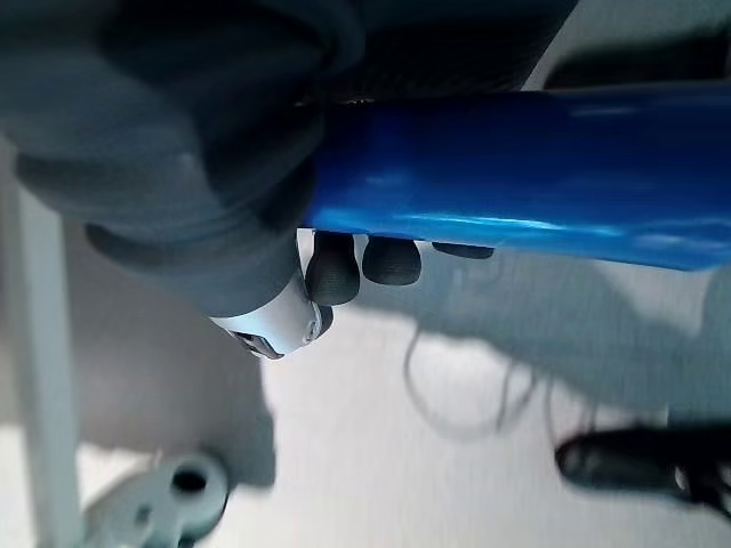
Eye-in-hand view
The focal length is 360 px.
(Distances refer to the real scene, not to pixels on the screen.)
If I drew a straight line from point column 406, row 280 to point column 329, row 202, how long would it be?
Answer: 0.059 m
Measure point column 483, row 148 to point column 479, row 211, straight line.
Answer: 0.013 m
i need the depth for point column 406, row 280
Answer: 0.140 m
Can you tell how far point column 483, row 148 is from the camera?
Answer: 0.074 m
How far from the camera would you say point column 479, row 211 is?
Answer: 0.078 m
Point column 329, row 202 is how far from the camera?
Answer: 0.090 m
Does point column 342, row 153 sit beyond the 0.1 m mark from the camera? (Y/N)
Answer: N
